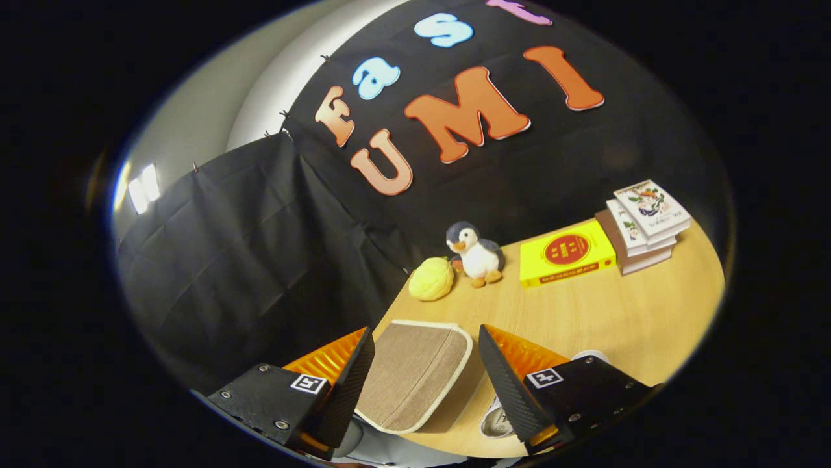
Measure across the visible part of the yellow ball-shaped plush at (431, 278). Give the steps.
Real size ≈ 13.5 cm
Edges: (414, 271), (451, 286)
Size in the image = √((451 - 414)² + (286 - 271)²) = 40 px
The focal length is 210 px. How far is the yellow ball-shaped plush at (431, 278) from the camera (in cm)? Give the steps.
Depth = focal length × real size / size in the image = 210 × 13.5 / 40 = 70.9 cm
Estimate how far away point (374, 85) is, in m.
0.614
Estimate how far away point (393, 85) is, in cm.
58.8
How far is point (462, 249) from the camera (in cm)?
62.9
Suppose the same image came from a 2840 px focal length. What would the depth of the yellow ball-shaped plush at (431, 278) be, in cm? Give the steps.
Depth = focal length × real size / size in the image = 2840 × 13.5 / 40 = 958.5 cm
